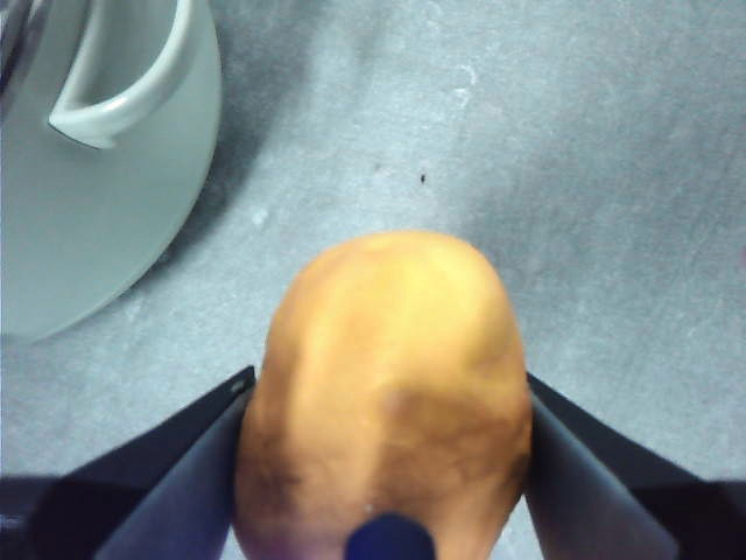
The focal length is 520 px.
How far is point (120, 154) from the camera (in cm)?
19.1
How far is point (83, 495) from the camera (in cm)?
6.3
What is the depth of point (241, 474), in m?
0.101
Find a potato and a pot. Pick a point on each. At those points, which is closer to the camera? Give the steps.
Potato: at (384, 384), depth: about 8.4 cm
Pot: at (118, 88), depth: about 17.1 cm
Depths: 8.4 < 17.1
Answer: potato
